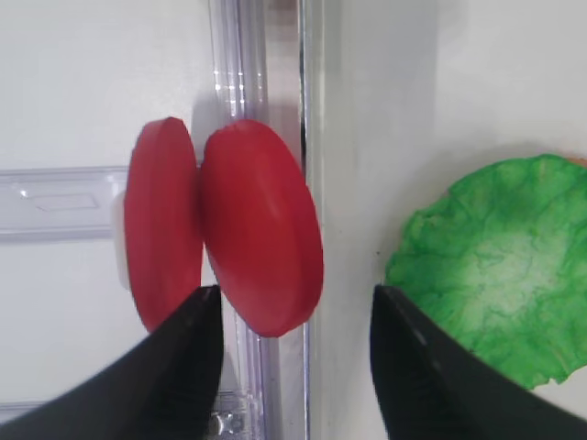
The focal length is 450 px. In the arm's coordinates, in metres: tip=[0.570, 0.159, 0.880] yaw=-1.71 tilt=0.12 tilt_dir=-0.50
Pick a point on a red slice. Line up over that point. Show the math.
Red slice: at (258, 211)
Where the gripper would land: (294, 271)
Offset right in the image ~ -0.011 m
Offset up in the image ~ 0.019 m
Image right, in the arm's axes = (cos(yaw), sin(yaw)) = (cos(-1.71), sin(-1.71)) = (-0.139, -0.990)
Image up, in the arm's axes = (-sin(yaw), cos(yaw)) = (0.990, -0.139)
Move = offset right * image right + offset up * image up = -0.011 * (-0.139, -0.990) + 0.019 * (0.990, -0.139) = (0.020, 0.008) m
New position = tip + move = (0.570, 0.159) + (0.020, 0.008) = (0.590, 0.167) m
Length of the move = sqrt(0.020**2 + 0.008**2) = 0.022 m
Lined up to begin with (within 0.02 m)? 0.022 >= 0.02, so no
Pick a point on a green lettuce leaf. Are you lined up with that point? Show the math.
Green lettuce leaf: at (490, 260)
Where the gripper would land: (294, 271)
Offset right in the image ~ 0.092 m
Offset up in the image ~ -0.021 m (measured parallel to the ground, though from here the point appears above the landing spot)
Image right, in the arm's axes = (cos(yaw), sin(yaw)) = (cos(-1.71), sin(-1.71)) = (-0.139, -0.990)
Image up, in the arm's axes = (-sin(yaw), cos(yaw)) = (0.990, -0.139)
Move = offset right * image right + offset up * image up = 0.092 * (-0.139, -0.990) + (-0.021) * (0.990, -0.139) = (-0.034, -0.088) m
New position = tip + move = (0.570, 0.159) + (-0.034, -0.088) = (0.536, 0.071) m
Length of the move = sqrt((-0.034)**2 + (-0.088)**2) = 0.094 m
Lined up (within 0.02 m)? 0.094 >= 0.02, so no
